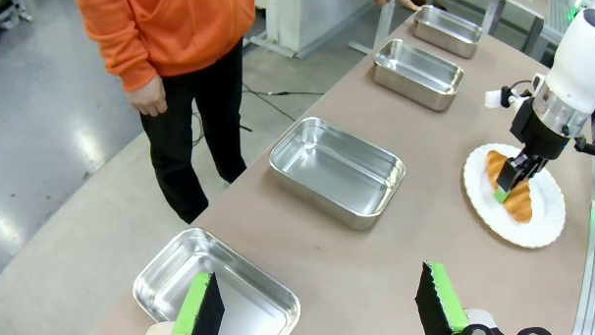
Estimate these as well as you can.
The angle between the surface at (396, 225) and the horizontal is 0°.
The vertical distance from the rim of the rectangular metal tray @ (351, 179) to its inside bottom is 5.0cm.
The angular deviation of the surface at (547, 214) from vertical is 81°.
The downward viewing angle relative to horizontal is 52°.
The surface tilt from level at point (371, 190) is 4°.
